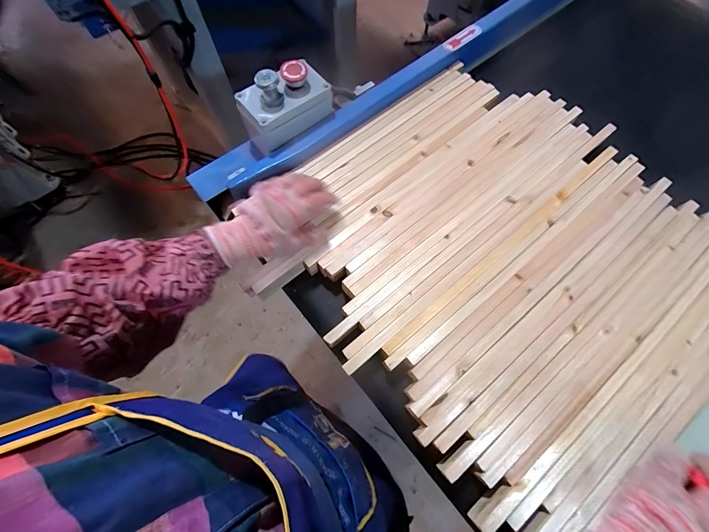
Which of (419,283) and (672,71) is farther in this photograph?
(672,71)

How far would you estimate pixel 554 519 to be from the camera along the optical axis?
349 mm

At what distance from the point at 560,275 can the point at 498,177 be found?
0.574 feet

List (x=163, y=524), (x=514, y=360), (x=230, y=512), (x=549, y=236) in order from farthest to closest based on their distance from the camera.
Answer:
(x=549, y=236)
(x=514, y=360)
(x=230, y=512)
(x=163, y=524)

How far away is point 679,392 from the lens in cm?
39.7

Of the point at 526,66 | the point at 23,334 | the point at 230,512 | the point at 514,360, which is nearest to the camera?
the point at 230,512

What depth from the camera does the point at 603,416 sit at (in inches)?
15.13

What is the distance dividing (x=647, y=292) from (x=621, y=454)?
0.214 metres

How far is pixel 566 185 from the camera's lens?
499 mm

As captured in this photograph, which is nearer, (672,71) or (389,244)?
(389,244)

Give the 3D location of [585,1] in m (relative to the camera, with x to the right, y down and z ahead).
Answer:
(0.524, -0.600, 0.723)

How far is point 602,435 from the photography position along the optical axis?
0.378 metres

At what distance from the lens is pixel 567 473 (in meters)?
0.366

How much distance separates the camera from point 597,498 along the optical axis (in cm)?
35.4

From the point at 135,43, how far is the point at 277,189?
73.8cm

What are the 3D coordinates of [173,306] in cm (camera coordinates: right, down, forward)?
(-20.5, 4.6, 36.1)

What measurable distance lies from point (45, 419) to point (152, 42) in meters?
1.228

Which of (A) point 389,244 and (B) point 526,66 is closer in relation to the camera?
(A) point 389,244

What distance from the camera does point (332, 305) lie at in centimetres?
48.2

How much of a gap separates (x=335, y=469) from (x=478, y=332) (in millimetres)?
273

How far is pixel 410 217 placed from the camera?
0.479m

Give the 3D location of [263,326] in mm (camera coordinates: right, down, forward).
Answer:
(-381, 251, 1326)

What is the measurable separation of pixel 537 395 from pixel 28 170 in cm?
185.1
